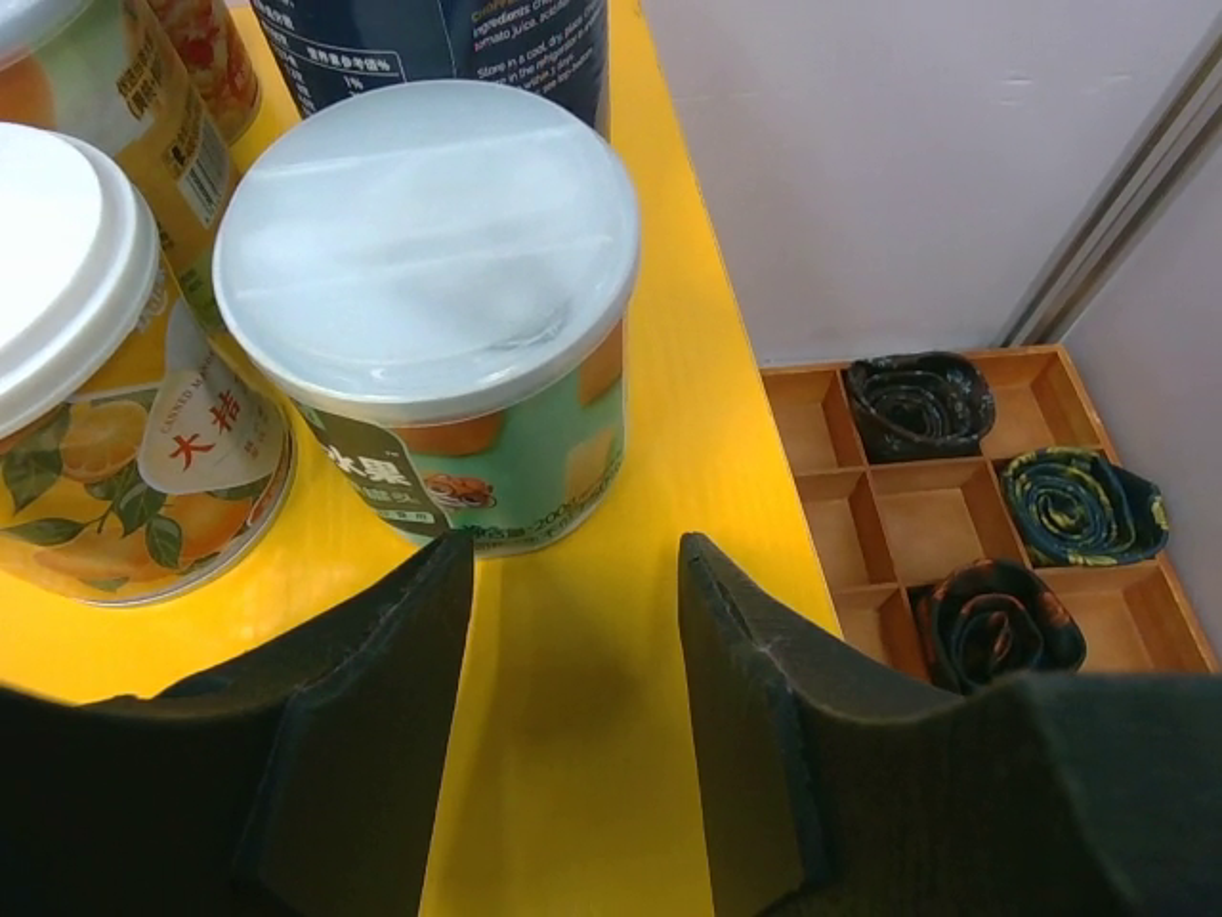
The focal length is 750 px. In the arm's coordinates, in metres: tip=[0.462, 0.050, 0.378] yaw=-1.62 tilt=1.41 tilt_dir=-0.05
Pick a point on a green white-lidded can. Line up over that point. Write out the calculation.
Green white-lidded can: at (430, 247)
Spot straight below the gripper: (573, 550)
Gap right in the picture ≈ -0.018 m
Gap up in the picture ≈ 0.023 m
Picture right, in the arm's axes = (cos(yaw), sin(yaw)) = (cos(-1.62), sin(-1.62)) = (-0.049, -0.999)
Picture up, in the arm's axes = (-sin(yaw), cos(yaw)) = (0.999, -0.049)
Move = gap right × picture right + gap up × picture up = -0.018 × (-0.049, -0.999) + 0.023 × (0.999, -0.049) = (0.024, 0.017) m
Target = tip + move = (0.462, 0.050) + (0.024, 0.017) = (0.486, 0.067) m
Distance to move = √(0.024² + 0.017²) = 0.029 m
Lined up before moving (within 0.02 m)? 0.029 ≥ 0.02, so no
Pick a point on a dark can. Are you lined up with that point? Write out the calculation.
Dark can: at (340, 48)
Spot straight below the gripper: (573, 550)
Gap right in the picture ≈ -0.039 m
Gap up in the picture ≈ 0.068 m
Picture right, in the arm's axes = (cos(yaw), sin(yaw)) = (cos(-1.62), sin(-1.62)) = (-0.049, -0.999)
Picture up, in the arm's axes = (-sin(yaw), cos(yaw)) = (0.999, -0.049)
Move = gap right × picture right + gap up × picture up = -0.039 × (-0.049, -0.999) + 0.068 × (0.999, -0.049) = (0.070, 0.036) m
Target = tip + move = (0.462, 0.050) + (0.070, 0.036) = (0.532, 0.086) m
Distance to move = √(0.070² + 0.036²) = 0.079 m
Lined up (within 0.02 m)? 0.079 ≥ 0.02, so no
